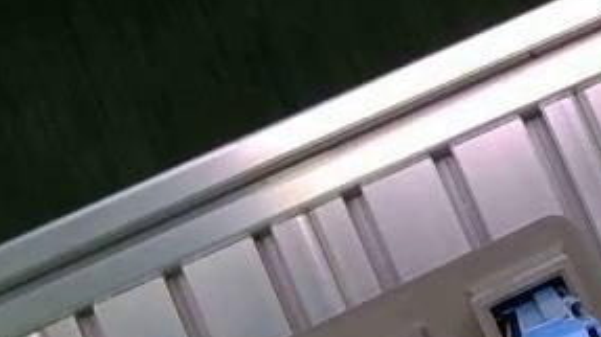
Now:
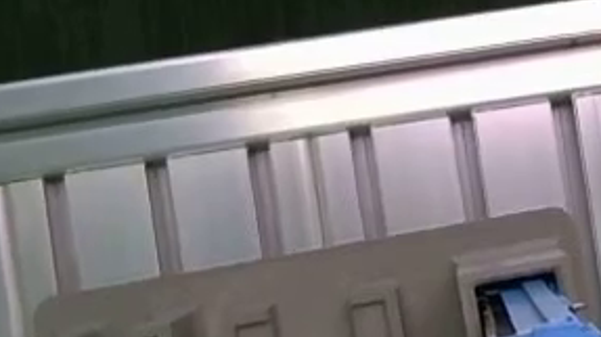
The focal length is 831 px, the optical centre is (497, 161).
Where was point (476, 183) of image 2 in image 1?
[472, 212]
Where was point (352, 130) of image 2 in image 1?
[345, 194]
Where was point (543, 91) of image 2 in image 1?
[512, 108]
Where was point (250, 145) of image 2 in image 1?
[254, 233]
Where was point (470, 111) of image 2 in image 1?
[449, 147]
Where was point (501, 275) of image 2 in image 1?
[511, 292]
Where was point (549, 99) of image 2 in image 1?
[519, 115]
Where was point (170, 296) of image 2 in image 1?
out of view
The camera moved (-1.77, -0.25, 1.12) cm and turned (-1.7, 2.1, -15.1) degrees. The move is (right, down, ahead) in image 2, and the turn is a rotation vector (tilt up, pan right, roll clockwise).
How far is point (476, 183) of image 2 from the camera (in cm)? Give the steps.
In image 1: (472, 212)
Lens distortion: small
With the camera's turn undone = (472, 212) rotated by (1.7, -2.1, 15.1) degrees = (433, 175)
Shift in x = 433 - 476 = -43 px
Pixels from centre = 433 - 497 = -64 px
Depth = (focal length · move right - pixels from centre · move ahead) / shift = (831 · (-1.77) - (-64) · 1.12) / (-43) = (-1470.87 - (-71.68)) / (-43) = -1399.19 / (-43) = 32.5 cm
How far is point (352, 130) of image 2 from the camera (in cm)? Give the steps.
In image 1: (345, 194)
Lens distortion: small
With the camera's turn undone = (345, 194) rotated by (1.7, -2.1, 15.1) degrees = (314, 125)
Shift in x = 314 - 352 = -38 px
Pixels from centre = 314 - 497 = -183 px
Depth = (focal length · move right - pixels from centre · move ahead) / shift = (831 · (-1.77) - (-183) · 1.12) / (-38) = (-1470.87 - (-204.96)) / (-38) = -1265.91 / (-38) = 33.3 cm
